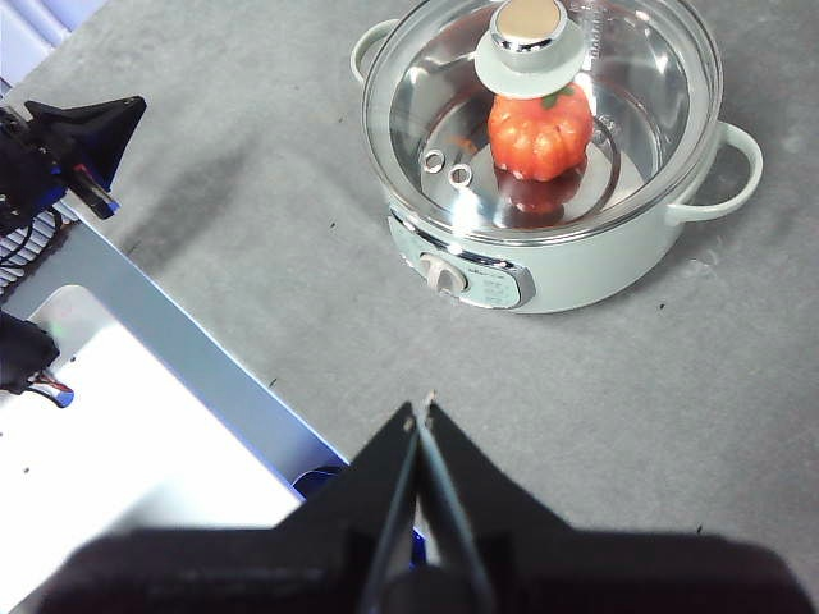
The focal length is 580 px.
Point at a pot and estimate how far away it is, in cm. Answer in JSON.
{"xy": [484, 243], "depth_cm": 36.5}
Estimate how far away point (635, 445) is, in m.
0.425
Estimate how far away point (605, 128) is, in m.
0.496
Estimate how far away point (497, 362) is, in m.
0.469
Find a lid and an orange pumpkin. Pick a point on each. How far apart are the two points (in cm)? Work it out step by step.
Lid: pixel (649, 77), depth ≈ 44.0 cm
Orange pumpkin: pixel (541, 134), depth ≈ 41.9 cm
Gap in the image plane ≈ 9.9 cm
Depth gap = 44.0 - 41.9 = 2.1 cm
Distance = sqrt(gap in the image plane^2 + depth gap^2) = sqrt(9.9^2 + 2.1^2) = 10.1 cm
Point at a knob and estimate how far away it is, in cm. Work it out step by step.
Pixel: (444, 278)
Opposite edges: (421, 264), (462, 289)
Size in pixels = sqrt((462 - 421)^2 + (289 - 264)^2) = 48 px
Real size ≈ 3.5 cm
Depth = focal length * real size / size in pixels = 580 * 3.5 / 48 = 42.3 cm
